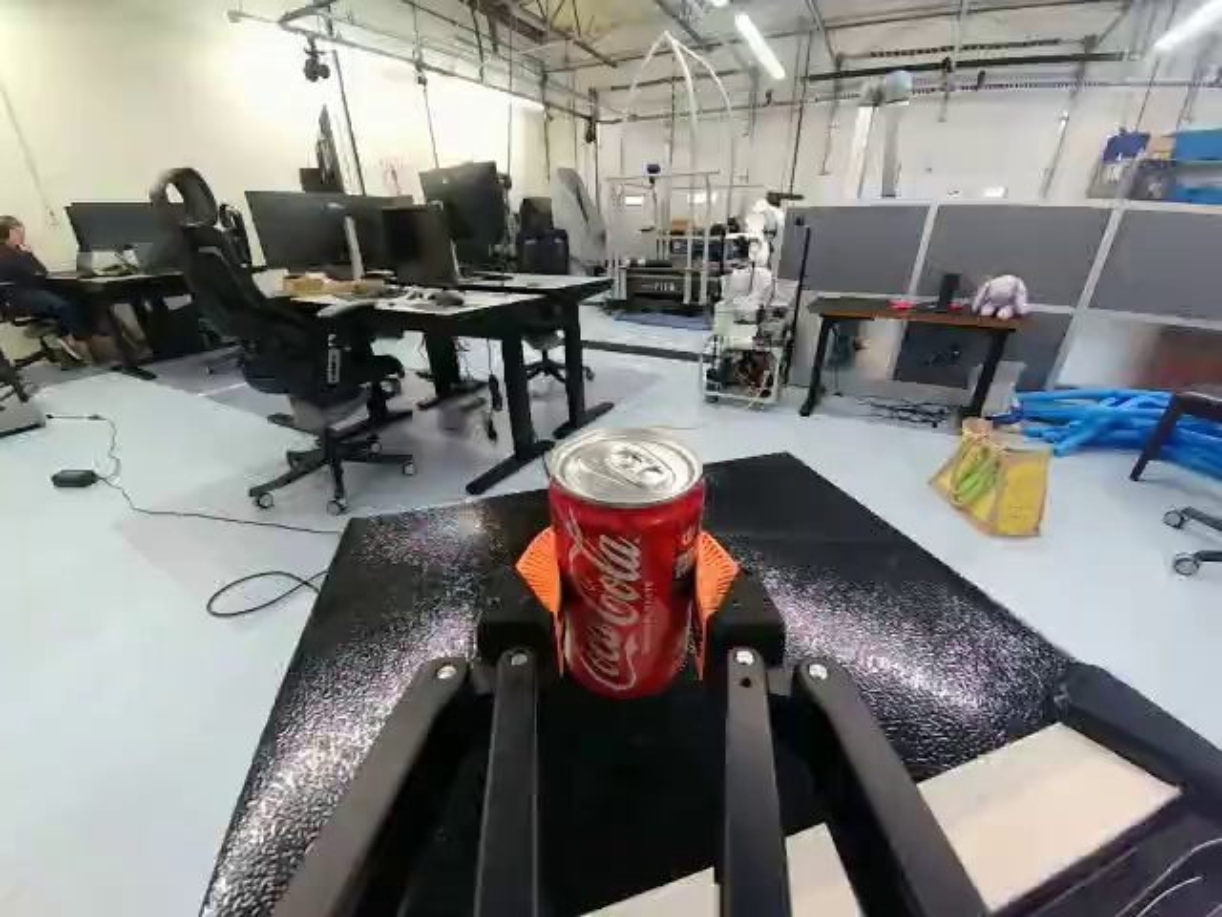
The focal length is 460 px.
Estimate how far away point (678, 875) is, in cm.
19.0
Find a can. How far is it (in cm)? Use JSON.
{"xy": [625, 495], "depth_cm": 15.3}
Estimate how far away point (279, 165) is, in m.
4.354
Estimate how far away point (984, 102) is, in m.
5.441
